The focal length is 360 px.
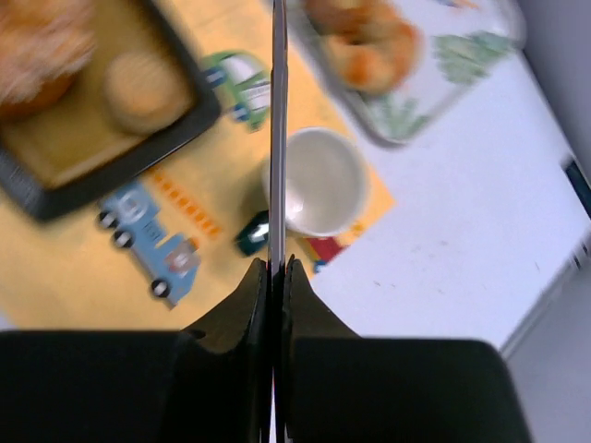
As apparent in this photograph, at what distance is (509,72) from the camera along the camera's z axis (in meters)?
0.515

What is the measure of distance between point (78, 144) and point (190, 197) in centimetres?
10.5

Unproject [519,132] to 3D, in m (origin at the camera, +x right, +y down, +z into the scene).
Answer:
(0.322, -0.136, 0.516)

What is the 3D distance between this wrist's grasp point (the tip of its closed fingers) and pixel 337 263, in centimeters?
25.6

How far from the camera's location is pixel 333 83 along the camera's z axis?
41.0 cm

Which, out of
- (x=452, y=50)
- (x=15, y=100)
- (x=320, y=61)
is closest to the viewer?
(x=15, y=100)

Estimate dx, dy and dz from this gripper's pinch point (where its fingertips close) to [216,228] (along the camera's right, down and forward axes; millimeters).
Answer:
(-71, -15, 205)

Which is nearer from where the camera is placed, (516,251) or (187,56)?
(187,56)

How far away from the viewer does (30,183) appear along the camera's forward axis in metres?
0.288

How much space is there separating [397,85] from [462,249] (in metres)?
0.222

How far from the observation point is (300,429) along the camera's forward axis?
0.030 m

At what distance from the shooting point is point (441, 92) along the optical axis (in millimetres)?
462

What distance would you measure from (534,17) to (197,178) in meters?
0.520

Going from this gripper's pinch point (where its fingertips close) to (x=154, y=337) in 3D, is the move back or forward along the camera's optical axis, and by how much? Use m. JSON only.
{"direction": "back", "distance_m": 0.116}

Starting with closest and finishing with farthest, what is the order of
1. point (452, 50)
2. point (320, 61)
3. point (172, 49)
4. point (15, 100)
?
point (15, 100)
point (172, 49)
point (320, 61)
point (452, 50)

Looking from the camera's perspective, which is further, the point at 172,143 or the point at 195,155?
the point at 195,155

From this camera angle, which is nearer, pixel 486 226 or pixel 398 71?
pixel 398 71

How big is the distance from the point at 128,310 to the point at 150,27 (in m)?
0.258

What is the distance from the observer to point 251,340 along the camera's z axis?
7.1 cm

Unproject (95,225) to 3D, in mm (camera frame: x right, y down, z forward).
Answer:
(-177, -1, 317)

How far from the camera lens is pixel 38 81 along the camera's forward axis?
246 millimetres

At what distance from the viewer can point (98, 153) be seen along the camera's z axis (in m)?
0.313

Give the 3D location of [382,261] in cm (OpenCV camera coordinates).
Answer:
(10.1, 4.0, 42.0)

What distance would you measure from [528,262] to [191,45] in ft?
1.674

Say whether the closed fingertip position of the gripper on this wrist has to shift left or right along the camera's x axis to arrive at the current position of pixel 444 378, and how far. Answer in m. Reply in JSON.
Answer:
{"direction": "right", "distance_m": 0.019}

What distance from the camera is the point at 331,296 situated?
0.394 m

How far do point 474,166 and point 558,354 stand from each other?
282mm
